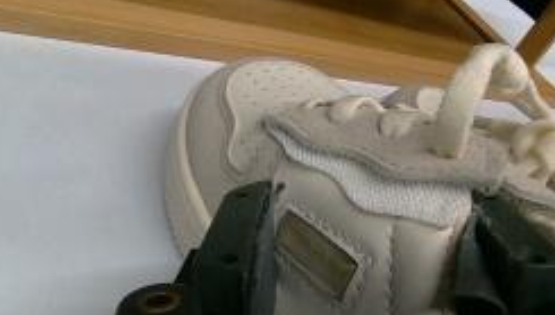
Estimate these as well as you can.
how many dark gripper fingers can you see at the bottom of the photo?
two fingers
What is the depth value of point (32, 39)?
approx. 18.7 centimeters
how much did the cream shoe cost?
i can't tell the shoe's price from a photo.
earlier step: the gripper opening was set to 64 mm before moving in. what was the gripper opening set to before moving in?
it was set to 64 mm.
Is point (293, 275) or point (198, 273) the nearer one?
point (198, 273)
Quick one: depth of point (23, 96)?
approx. 16.5 centimeters
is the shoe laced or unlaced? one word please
laced
